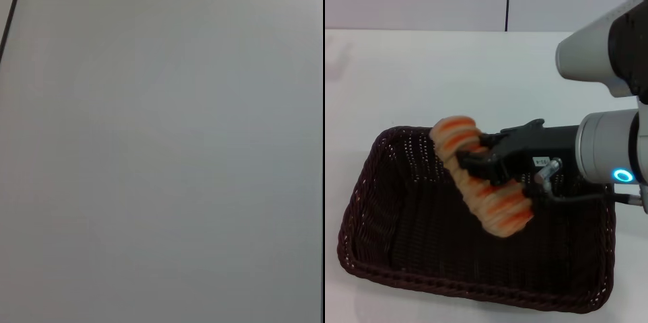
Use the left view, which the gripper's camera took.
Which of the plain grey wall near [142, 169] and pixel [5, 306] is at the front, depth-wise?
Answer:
Pixel [5, 306].
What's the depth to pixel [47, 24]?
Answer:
17.6 inches.
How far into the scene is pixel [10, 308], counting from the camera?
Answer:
14.5 inches.
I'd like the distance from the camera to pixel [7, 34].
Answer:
16.8 inches.
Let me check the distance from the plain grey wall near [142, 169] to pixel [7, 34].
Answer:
7.5 inches.
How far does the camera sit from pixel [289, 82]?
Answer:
22.4 inches.
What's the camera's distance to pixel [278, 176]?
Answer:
20.7 inches.
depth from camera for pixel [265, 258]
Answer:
19.3 inches.
